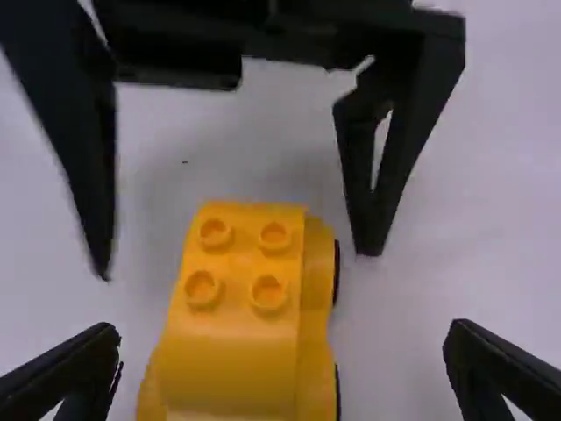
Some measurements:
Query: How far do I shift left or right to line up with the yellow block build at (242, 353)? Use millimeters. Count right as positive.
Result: -10
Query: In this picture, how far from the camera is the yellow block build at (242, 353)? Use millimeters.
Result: 82
